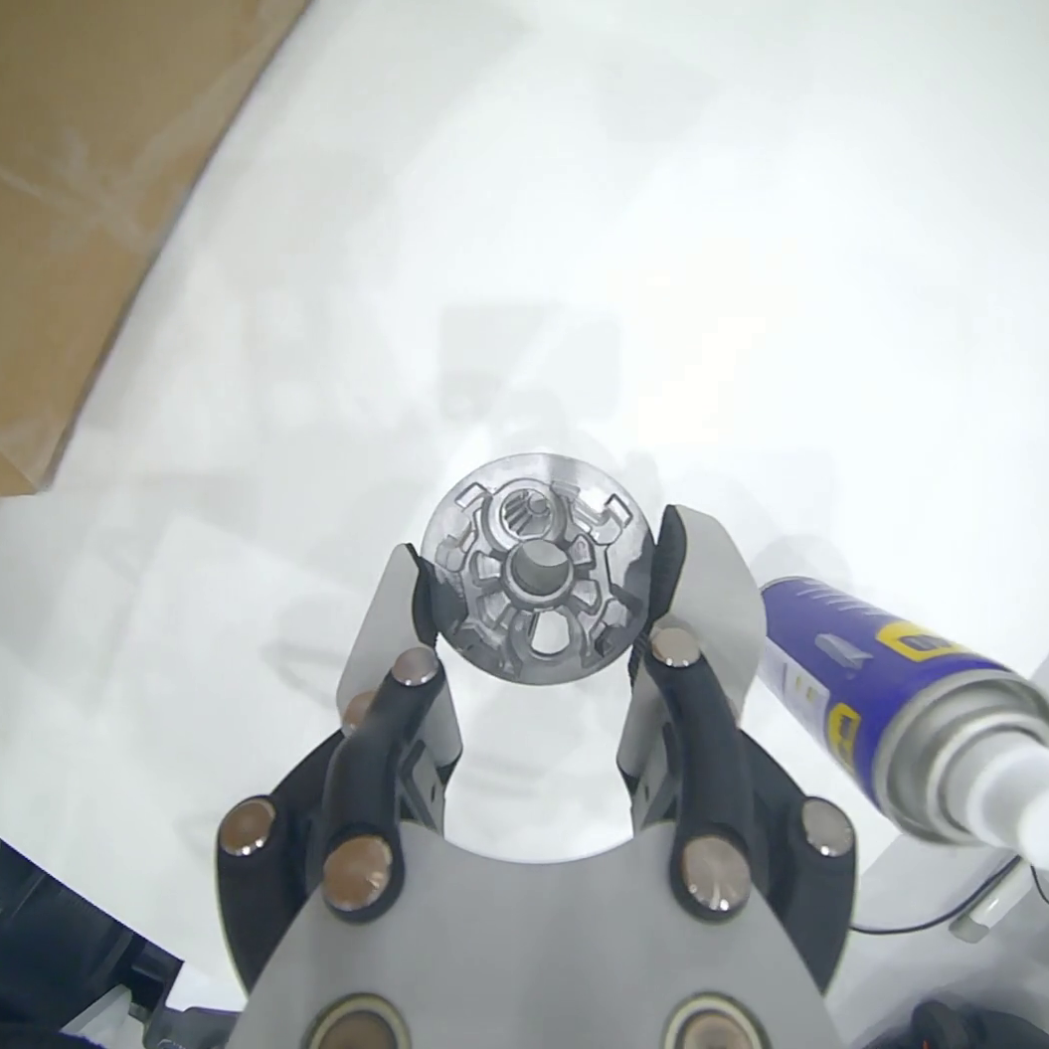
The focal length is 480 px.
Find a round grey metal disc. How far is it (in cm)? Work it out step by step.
Position in the image: (537, 616)
Endpoints: (517, 455), (566, 682)
Apparent span = √((566 - 517)² + (682 - 455)²) = 232 px
Physical span ≈ 5.5 cm
Distance from the camera = focal length · physical span / apparent span = 480 · 5.5 / 232 = 11.4 cm
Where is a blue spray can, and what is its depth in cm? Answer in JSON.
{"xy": [863, 686], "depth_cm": 11.7}
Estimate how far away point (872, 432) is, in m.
0.18
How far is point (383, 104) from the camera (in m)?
0.17
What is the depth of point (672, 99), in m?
0.16
